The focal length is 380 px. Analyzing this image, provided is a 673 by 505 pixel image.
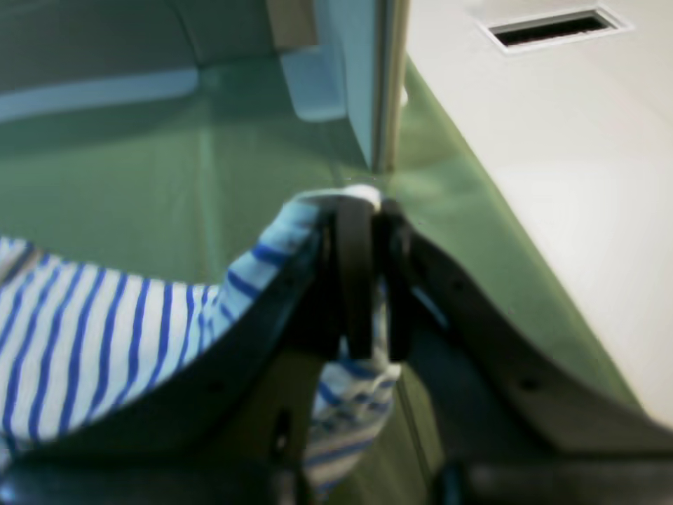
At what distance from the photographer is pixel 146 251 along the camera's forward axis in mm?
386

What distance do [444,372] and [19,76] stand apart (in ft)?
2.12

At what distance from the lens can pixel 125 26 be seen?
491 mm

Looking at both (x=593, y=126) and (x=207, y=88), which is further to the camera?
(x=207, y=88)

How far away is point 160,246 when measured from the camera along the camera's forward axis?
1.276 ft

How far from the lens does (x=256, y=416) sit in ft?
0.20

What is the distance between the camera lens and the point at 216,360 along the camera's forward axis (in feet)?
0.22

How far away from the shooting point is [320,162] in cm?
43.4

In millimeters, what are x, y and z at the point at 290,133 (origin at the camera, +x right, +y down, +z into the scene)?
(-53, -141, 464)

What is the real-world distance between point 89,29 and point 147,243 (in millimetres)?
295

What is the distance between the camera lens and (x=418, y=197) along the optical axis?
0.39m

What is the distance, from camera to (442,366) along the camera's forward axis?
7.6 cm

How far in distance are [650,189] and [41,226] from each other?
0.63 meters

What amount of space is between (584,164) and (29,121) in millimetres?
660

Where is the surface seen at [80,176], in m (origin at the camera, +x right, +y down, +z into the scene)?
(-0.277, -0.083, 0.448)

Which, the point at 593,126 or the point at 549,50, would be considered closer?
the point at 593,126

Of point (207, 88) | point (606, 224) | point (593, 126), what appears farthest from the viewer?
point (207, 88)
